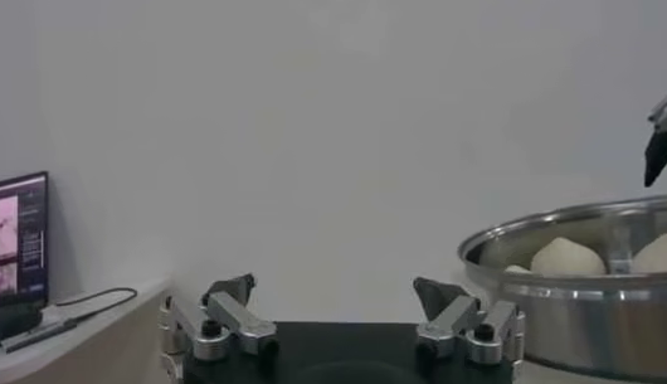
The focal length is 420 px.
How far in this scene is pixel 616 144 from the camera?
2.235ft

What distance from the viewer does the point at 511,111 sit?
2.297ft

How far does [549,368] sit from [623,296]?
86mm

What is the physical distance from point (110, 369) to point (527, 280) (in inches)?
31.75

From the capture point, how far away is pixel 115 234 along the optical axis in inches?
31.29

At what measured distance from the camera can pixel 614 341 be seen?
11.57 inches

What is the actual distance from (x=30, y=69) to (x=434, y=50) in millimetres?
795

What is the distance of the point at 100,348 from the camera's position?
80.0cm

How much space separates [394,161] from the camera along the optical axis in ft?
2.39

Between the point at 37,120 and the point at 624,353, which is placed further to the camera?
the point at 37,120

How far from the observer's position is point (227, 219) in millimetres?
769

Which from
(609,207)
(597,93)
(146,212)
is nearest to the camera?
(609,207)

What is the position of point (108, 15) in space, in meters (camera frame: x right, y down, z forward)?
(-0.440, -0.345, 0.783)

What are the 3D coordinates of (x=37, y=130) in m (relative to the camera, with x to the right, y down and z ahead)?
(-0.601, -0.125, 0.809)

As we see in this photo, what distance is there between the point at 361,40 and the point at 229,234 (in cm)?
42.5

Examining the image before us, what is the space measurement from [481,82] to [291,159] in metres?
0.35

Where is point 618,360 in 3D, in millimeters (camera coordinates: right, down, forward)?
(198, 117, 294)

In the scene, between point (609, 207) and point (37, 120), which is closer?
point (609, 207)

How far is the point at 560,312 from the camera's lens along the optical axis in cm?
31.3

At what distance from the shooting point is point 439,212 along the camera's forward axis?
72.4cm

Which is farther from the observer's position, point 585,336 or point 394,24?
point 394,24

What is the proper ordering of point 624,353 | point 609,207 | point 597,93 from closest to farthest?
point 624,353, point 609,207, point 597,93

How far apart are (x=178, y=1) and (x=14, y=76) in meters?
0.38
